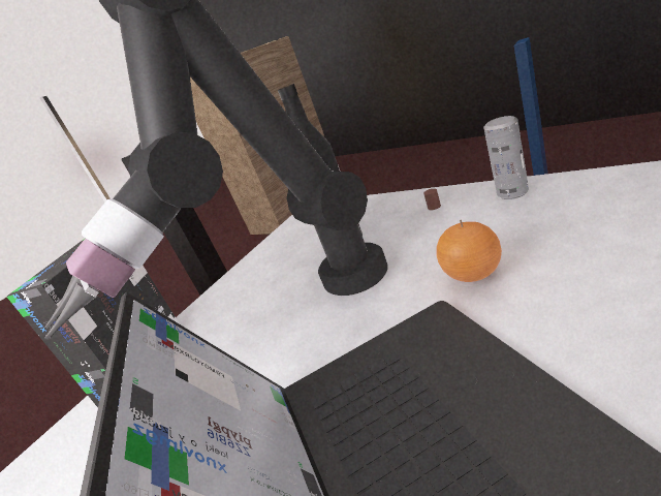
estimated depth of the can at (506, 157): 28.1 inches
estimated depth of the spot at (226, 368): 17.3 inches
estimated depth of the spot at (442, 275): 24.6 inches
estimated depth of the spot at (254, 120): 21.0 inches
